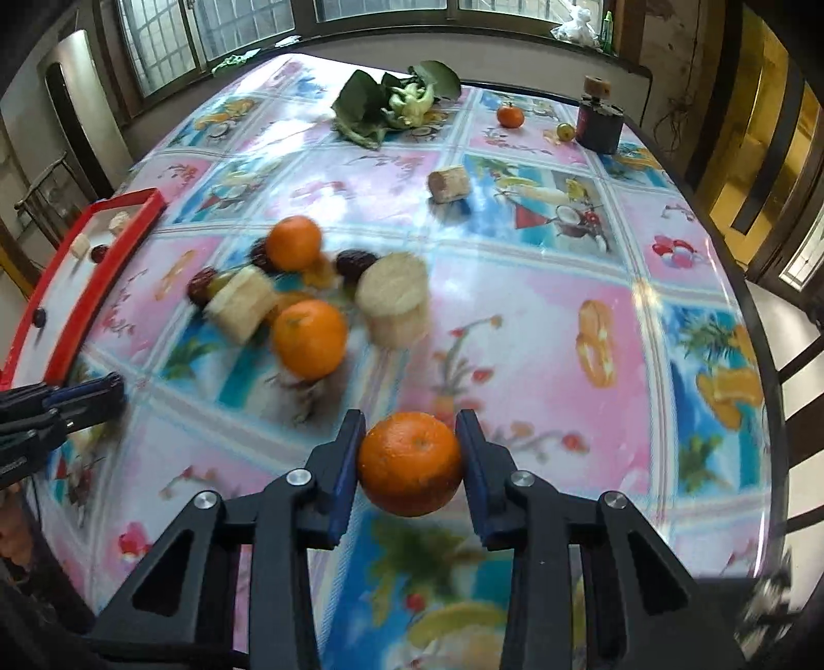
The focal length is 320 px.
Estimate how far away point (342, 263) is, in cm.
17.0
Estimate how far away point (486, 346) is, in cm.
15.2
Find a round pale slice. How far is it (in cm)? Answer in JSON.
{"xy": [393, 291], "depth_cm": 13.7}
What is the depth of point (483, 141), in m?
0.276
